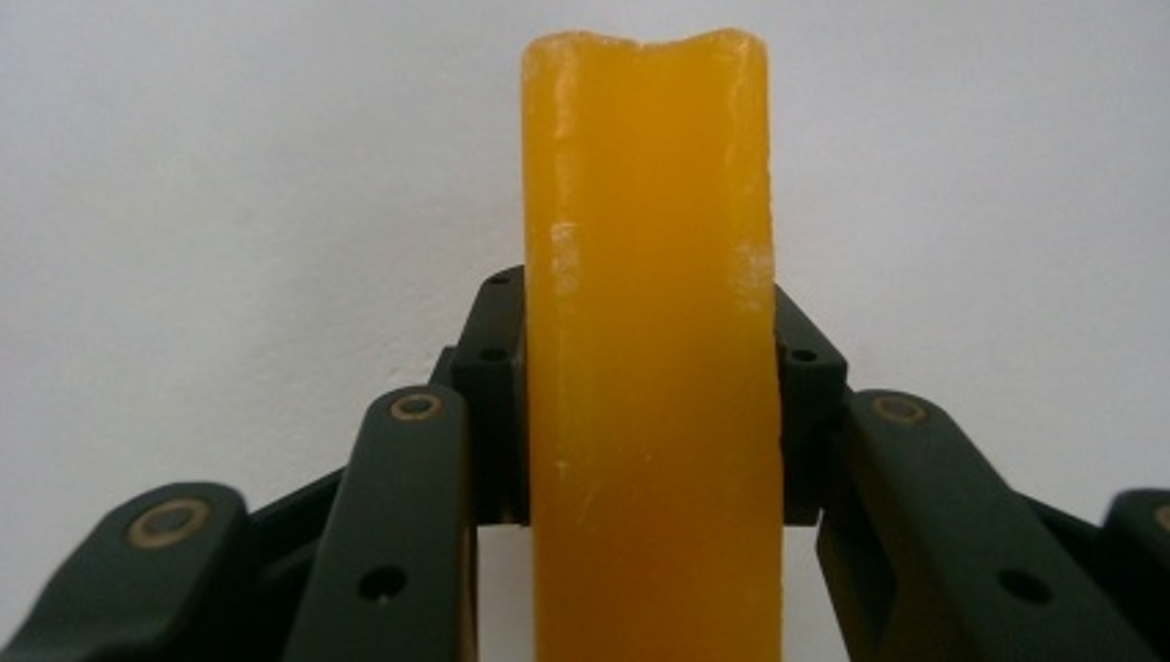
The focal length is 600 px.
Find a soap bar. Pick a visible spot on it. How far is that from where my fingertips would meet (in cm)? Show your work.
Where the fingertips would meet: at (611, 305), depth ≈ 10.8 cm
Soap bar: at (649, 359), depth ≈ 7.7 cm
Ahead = object depth - fingertip depth = 7.7 - 10.8 = -3.1 cm
Right of the fingertips ≈ 0.4 cm
Down from the fingertips ≈ 0.8 cm
Total distance = sqrt(ahead^2 + right^2 + down^2) = sqrt((-3.1)^2 + 0.4^2 + 0.8^2) = 3.2 cm
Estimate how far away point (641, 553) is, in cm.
7.7
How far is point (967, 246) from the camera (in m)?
0.153
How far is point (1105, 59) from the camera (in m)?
0.159
